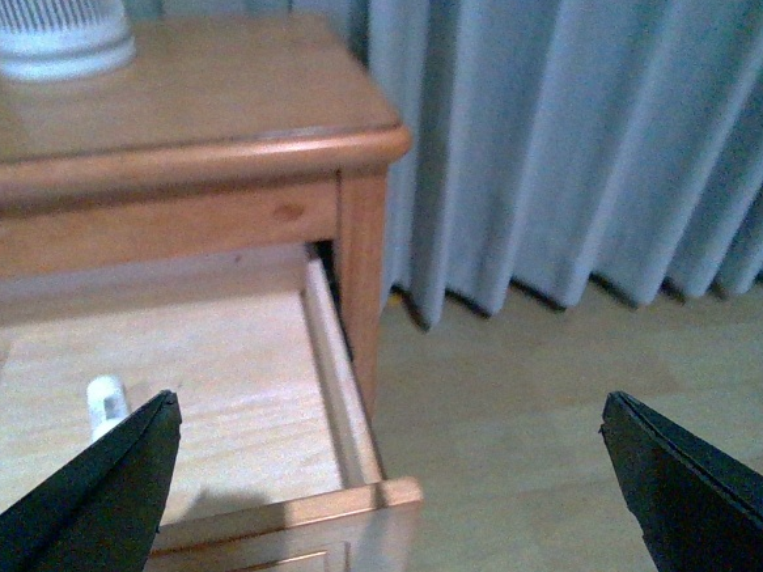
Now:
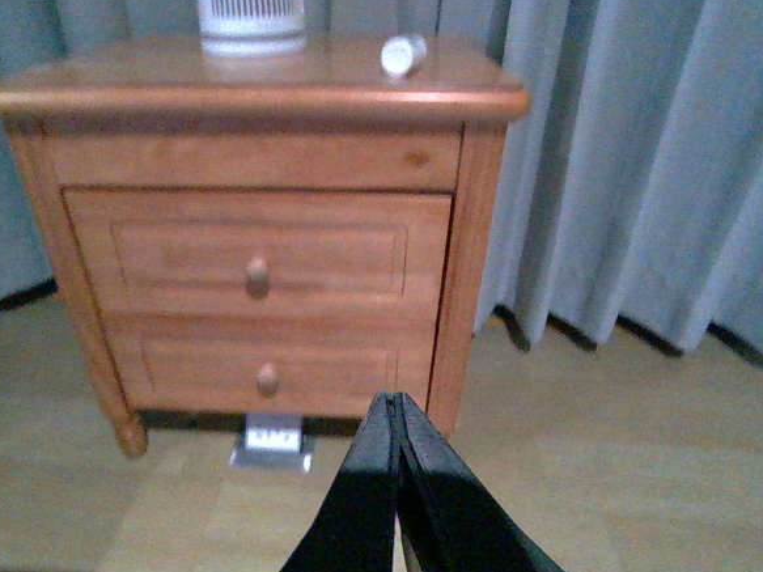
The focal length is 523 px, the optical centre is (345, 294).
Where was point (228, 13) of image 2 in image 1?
[19, 25]
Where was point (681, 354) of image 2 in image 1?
[565, 309]
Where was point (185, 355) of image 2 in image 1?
hidden
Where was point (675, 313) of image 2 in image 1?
[559, 273]
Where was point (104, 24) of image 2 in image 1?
out of view
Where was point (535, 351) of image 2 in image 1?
[436, 328]
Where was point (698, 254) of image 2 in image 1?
[576, 216]
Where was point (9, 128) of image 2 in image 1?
out of view
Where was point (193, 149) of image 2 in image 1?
[4, 236]
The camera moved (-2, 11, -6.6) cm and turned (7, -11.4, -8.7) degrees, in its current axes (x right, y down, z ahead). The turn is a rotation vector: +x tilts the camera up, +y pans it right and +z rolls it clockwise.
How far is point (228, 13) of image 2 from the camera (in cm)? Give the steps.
In image 1: (19, 25)
Lens distortion: small
Corrected for the turn = (19, 25) rotated by (-7, 11.4, 8.7) degrees = (194, 88)
Parallax in y = 88 − 13 = 75 px
Pixels from centre = 88 − 294 = -206 px
Depth = (focal length × move down − pixels from centre × move ahead) ÷ parallax = (523 × 11 − (-206) × (-6.6)) ÷ 75 = (5753 − 1359.6) ÷ 75 = 4393.4 ÷ 75 = 58.6 cm
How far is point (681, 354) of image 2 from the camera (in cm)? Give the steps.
In image 1: (565, 309)
Lens distortion: small
Corrected for the turn = (565, 309) rotated by (-7, 11.4, 8.7) degrees = (694, 425)
Parallax in y = 425 − 354 = 71 px
Pixels from centre = 425 − 294 = 131 px
Depth = (focal length × move down − pixels from centre × move ahead) ÷ parallax = (523 × 11 − 131 × (-6.6)) ÷ 71 = (5753 − (-864.6)) ÷ 71 = 6617.6 ÷ 71 = 93.2 cm
